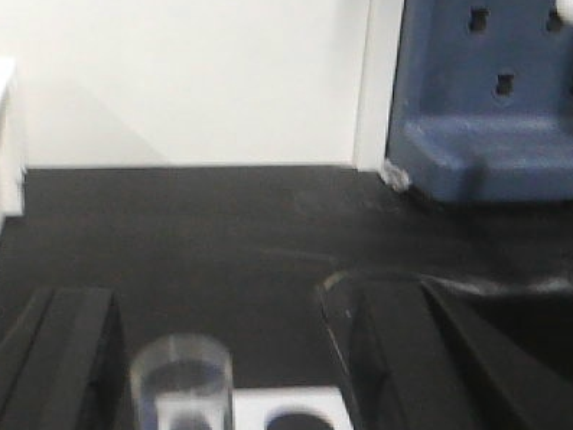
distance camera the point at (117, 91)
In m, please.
0.606m
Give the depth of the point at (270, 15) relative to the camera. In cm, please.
59.7cm
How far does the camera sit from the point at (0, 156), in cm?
48.9cm
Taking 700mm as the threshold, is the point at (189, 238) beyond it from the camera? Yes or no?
No
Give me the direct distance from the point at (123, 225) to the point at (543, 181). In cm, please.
32.9cm
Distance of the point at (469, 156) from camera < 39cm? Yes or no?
No
